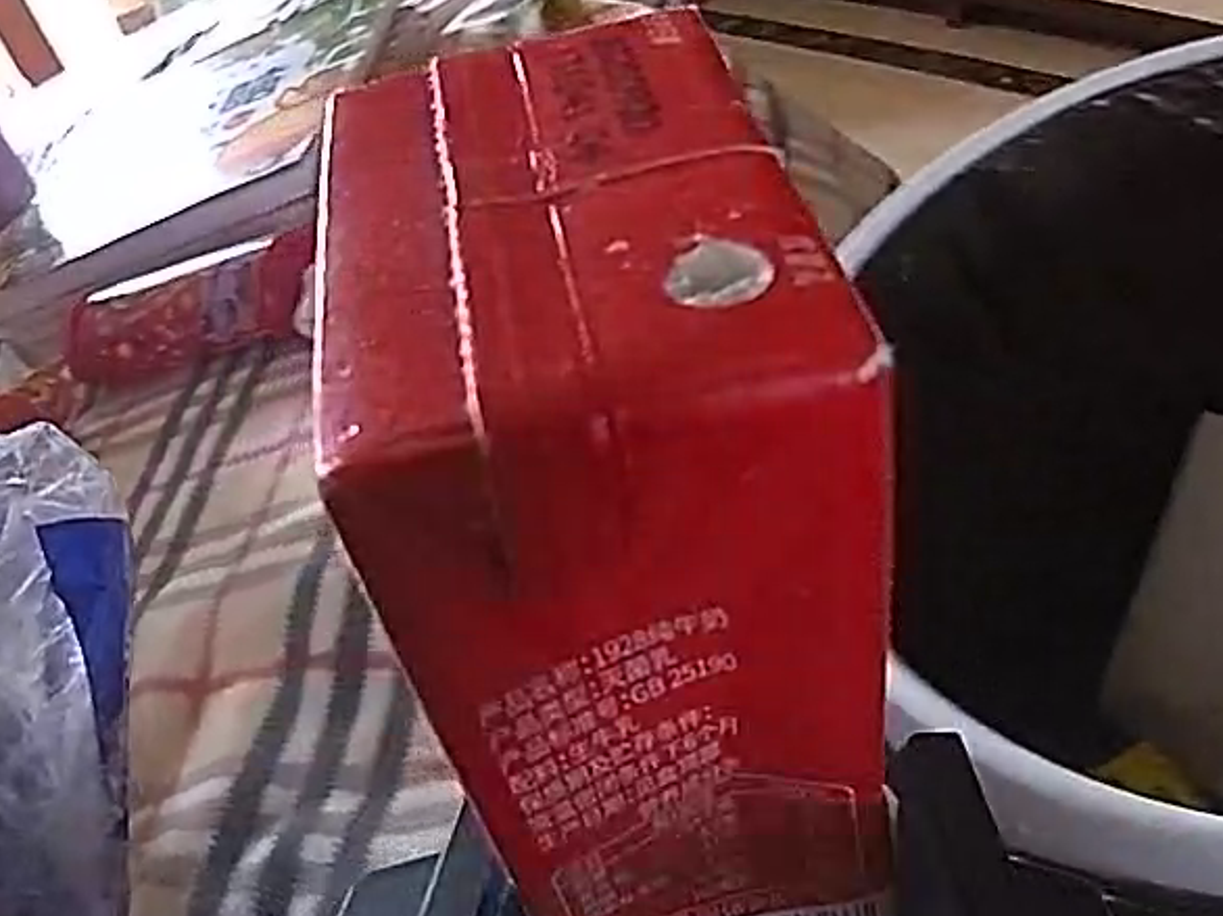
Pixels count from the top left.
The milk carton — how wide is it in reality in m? Looks like 0.032 metres.
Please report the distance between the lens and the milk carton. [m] 0.068 metres or so.
